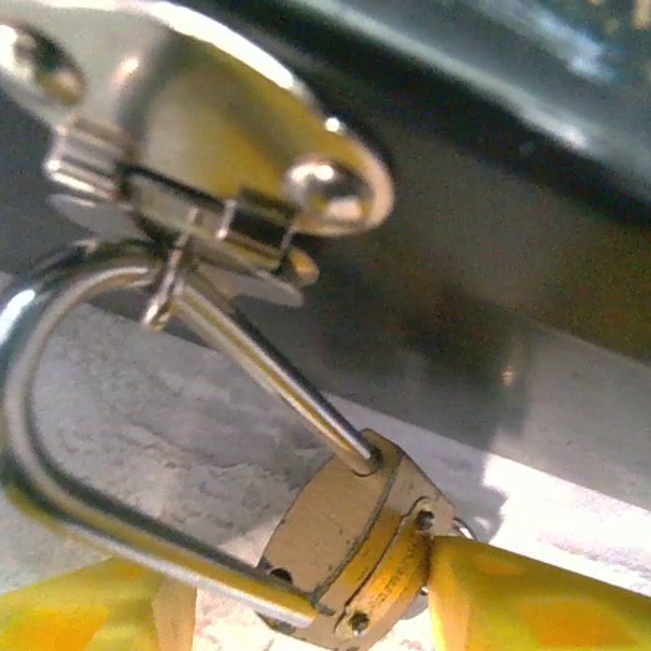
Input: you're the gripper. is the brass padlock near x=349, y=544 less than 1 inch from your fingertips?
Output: yes
